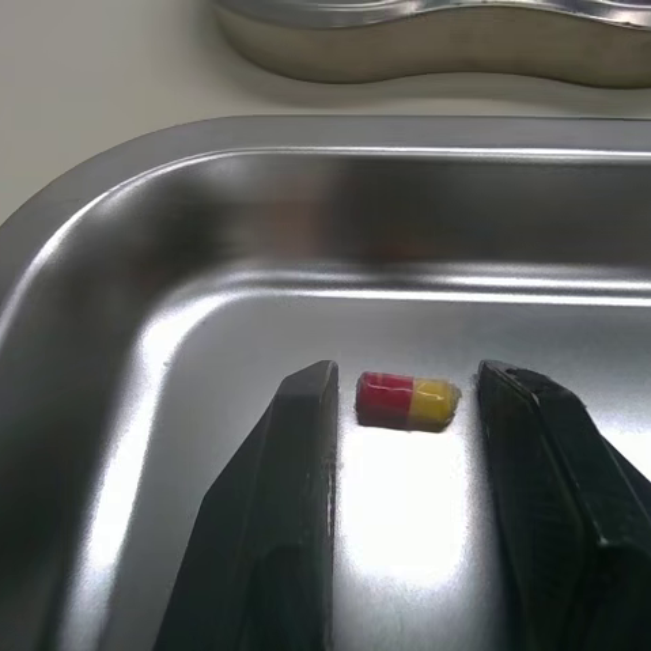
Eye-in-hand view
### For a narrow frame that holds only half the photo, right or left, which half should go in so the tray at x=125, y=329 is included?
left

### Which side border of the image, left or right, has less space between it and the tray at x=125, y=329?
left

